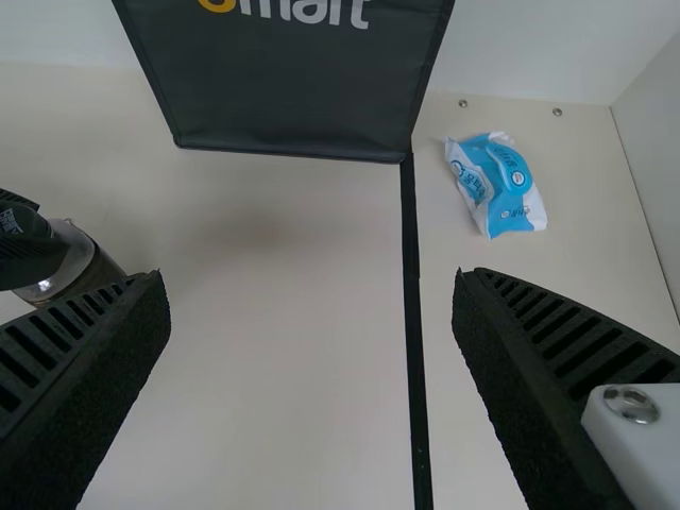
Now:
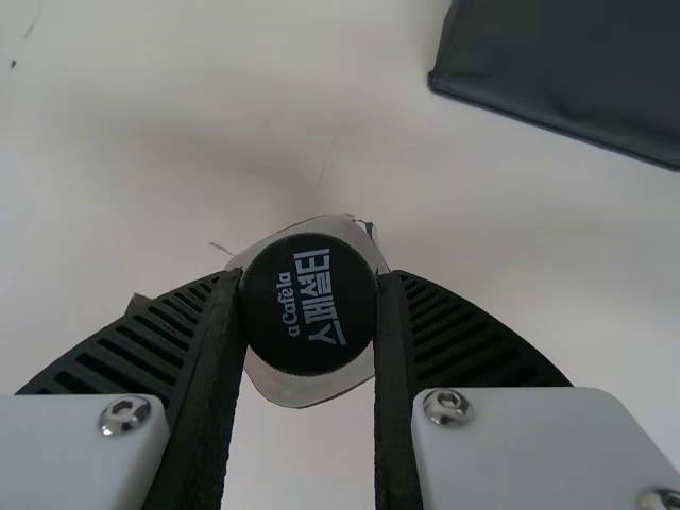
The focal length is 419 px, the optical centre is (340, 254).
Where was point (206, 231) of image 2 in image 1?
hidden
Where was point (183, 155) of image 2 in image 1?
out of view
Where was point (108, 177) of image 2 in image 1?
out of view
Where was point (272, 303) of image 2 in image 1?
out of view
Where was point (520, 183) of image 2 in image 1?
[248, 190]
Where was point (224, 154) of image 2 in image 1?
hidden
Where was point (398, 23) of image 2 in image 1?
[154, 111]
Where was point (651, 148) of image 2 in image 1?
[326, 150]
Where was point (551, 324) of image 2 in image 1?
[282, 272]
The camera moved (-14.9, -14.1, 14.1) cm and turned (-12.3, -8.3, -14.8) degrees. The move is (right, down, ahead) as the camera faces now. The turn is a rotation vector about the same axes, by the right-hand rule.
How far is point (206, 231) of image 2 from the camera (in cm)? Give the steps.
Same point in image 1: hidden, so can't triangulate
Depth ≈ 32.7 cm
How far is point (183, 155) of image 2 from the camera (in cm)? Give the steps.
Same point in image 1: out of view, so can't triangulate
Depth ≈ 34.0 cm
